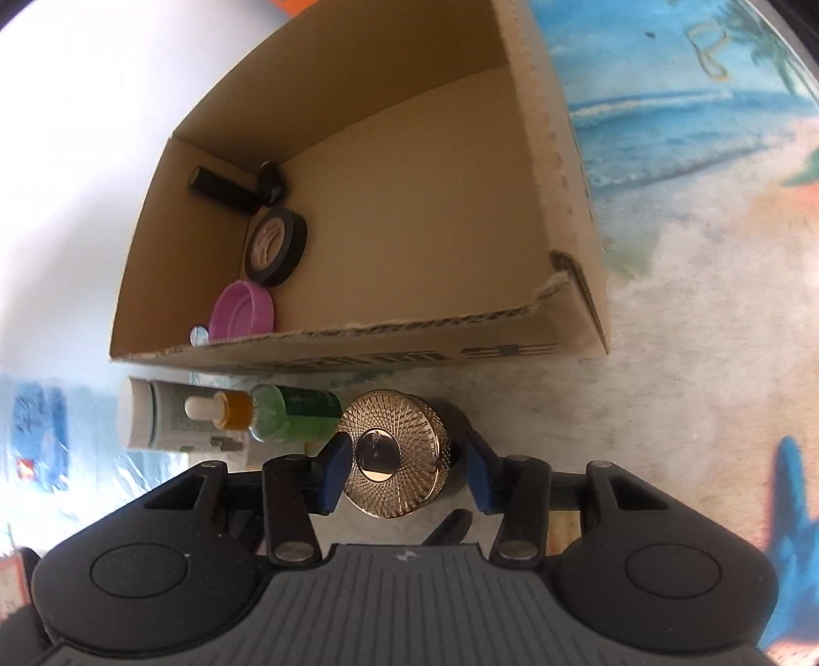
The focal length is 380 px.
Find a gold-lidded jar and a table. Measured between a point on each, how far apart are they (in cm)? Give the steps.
Gold-lidded jar: at (397, 456), depth: about 13.6 cm
Table: at (666, 359), depth: about 13.3 cm
Difference across the image: about 11.6 cm
Depth difference = 13.6 - 13.3 = 0.3 cm
Straight-line distance = sqrt(difference across the image^2 + depth difference^2) = sqrt(11.6^2 + 0.3^2) = 11.6 cm
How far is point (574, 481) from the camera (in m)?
0.087
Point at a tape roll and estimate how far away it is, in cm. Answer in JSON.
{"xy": [277, 249], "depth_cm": 28.1}
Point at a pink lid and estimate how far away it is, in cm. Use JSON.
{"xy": [241, 313], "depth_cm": 28.8}
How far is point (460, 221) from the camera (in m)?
0.196
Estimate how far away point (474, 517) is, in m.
0.168
